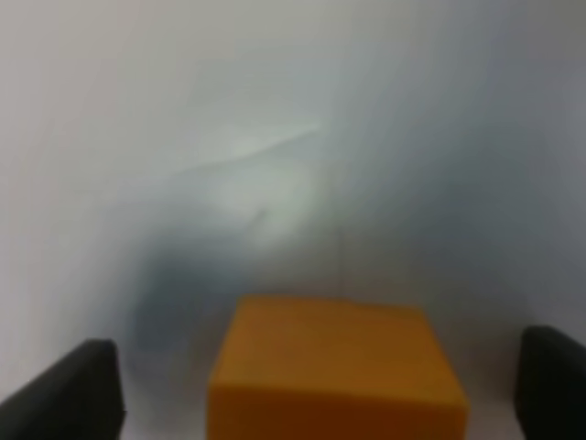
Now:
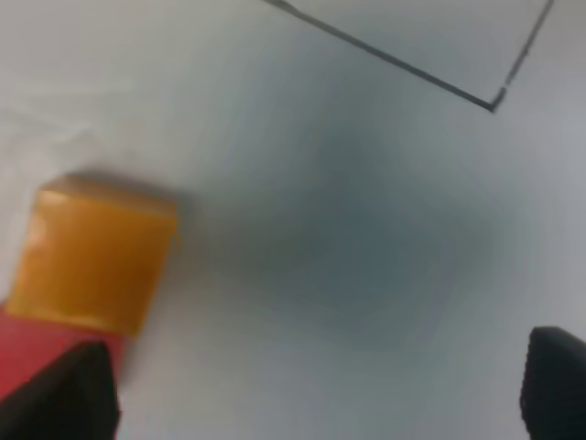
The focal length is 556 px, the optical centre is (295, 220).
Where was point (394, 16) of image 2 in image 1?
out of view
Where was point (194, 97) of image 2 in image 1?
[395, 105]
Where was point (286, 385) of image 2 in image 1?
out of view
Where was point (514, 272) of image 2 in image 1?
out of view
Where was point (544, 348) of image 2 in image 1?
on the gripper
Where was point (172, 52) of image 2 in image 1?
[345, 35]
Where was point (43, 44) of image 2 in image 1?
[143, 74]
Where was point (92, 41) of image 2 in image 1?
[215, 51]
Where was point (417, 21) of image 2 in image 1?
out of view
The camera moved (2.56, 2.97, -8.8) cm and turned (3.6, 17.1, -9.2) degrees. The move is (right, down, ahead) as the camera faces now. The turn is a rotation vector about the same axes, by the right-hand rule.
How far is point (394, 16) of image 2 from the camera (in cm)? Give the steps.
Same point in image 1: out of view, so can't triangulate
Depth by eye ≈ 21.2 cm
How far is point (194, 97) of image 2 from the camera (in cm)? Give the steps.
Same point in image 1: (395, 105)
Lens distortion: small
Without the rotation = (395, 105) rotated by (-3.6, -17.1, 9.2) degrees = (242, 146)
Disparity in y = 146 − 97 = 49 px
Pixels from centre = 146 − 220 = -74 px
Depth = (focal length × move down − pixels from centre × move ahead) / disparity = (556 × 2.97 − (-74) × (-8.8)) / 49 = (1651.32 − 651.2) / 49 = 1000.12 / 49 = 20.4 cm
